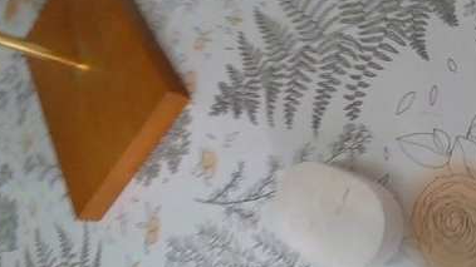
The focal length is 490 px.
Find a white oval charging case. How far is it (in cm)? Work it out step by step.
Pixel: (340, 212)
Opposite edges: (276, 189), (397, 249)
Apparent size = sqrt((397 - 276)^2 + (249 - 189)^2) = 135 px
Real size: about 6.0 cm
Distance = focal length * real size / apparent size = 490 * 6.0 / 135 = 21.8 cm
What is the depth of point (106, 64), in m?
0.356
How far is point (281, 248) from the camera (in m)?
0.249
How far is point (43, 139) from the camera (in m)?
0.427
